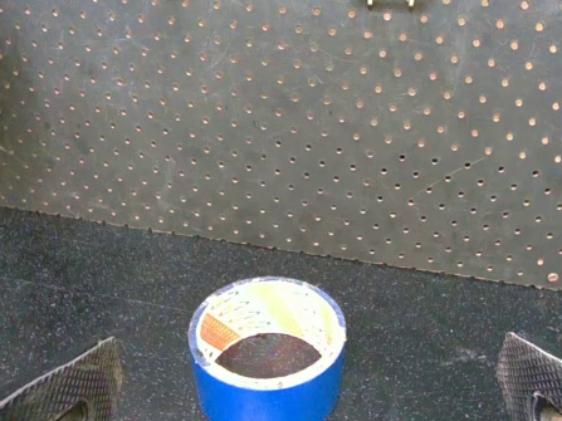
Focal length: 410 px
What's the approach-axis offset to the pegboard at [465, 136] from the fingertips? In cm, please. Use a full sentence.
Looking down the gripper's axis, the fingertips are behind the pegboard at [465, 136] by 23.3 centimetres.

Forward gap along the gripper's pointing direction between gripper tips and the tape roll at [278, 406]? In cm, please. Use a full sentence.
For the fingertips to be even with the tape roll at [278, 406], the arm must advance 7.2 centimetres.

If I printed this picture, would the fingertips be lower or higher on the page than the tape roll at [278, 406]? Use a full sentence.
The fingertips are higher in the picture.

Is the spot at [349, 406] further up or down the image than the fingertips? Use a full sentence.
The spot at [349, 406] is further down in the image.

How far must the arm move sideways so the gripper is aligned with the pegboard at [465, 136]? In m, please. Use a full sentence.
Seen from the wrist camera, the pegboard at [465, 136] is offset from the fingertips by 0.113 metres to the right.

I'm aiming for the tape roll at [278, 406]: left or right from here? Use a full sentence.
With the gripper as reference, the tape roll at [278, 406] sits to the left.

